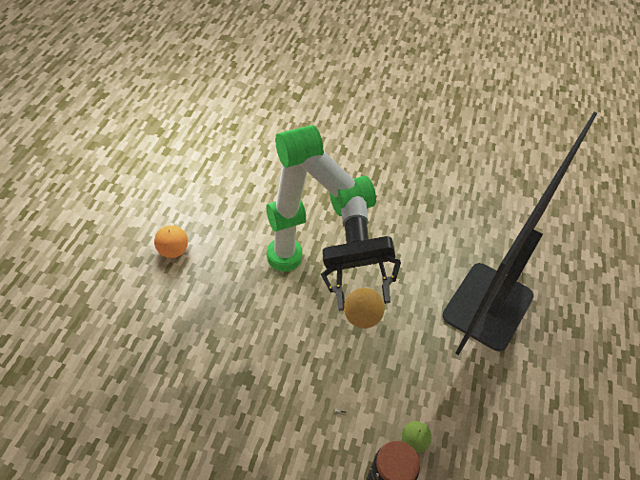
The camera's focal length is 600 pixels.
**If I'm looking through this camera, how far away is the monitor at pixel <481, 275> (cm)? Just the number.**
155

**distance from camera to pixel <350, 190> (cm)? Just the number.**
121

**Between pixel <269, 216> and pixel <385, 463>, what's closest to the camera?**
pixel <385, 463>

